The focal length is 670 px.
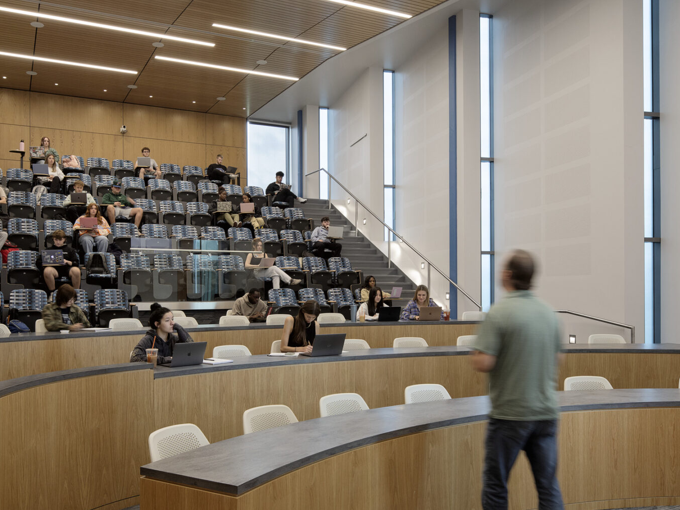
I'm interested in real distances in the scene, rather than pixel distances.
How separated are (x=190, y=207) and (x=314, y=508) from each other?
12156 mm

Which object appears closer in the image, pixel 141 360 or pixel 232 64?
pixel 141 360

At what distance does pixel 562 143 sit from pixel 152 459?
1011 centimetres

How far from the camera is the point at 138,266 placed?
10787mm

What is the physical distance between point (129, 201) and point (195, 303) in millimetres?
4094

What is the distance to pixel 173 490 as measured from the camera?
2.59m

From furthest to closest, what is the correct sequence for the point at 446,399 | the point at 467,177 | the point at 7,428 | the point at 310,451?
the point at 467,177 → the point at 446,399 → the point at 7,428 → the point at 310,451

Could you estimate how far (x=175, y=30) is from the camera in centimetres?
1287

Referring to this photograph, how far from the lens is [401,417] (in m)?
3.93

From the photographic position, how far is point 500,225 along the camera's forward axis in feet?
44.5

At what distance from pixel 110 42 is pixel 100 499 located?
37.2ft

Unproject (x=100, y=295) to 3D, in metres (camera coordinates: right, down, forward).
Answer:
(-3.53, 0.59, 9.70)

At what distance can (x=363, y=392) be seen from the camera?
243 inches

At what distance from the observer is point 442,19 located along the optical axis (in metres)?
14.3

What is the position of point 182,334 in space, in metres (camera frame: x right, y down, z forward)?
(-1.34, 0.68, 5.65)

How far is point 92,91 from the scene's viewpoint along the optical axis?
693 inches

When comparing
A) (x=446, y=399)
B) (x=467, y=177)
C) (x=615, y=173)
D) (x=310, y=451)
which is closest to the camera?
(x=310, y=451)

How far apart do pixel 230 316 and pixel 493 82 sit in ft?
27.1

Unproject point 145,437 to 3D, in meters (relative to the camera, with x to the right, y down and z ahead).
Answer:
(-1.38, 1.29, 4.70)

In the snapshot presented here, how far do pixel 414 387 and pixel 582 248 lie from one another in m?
7.28

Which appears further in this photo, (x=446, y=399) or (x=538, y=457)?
(x=446, y=399)

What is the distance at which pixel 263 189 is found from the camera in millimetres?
21512

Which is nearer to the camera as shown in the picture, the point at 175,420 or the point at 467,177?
the point at 175,420
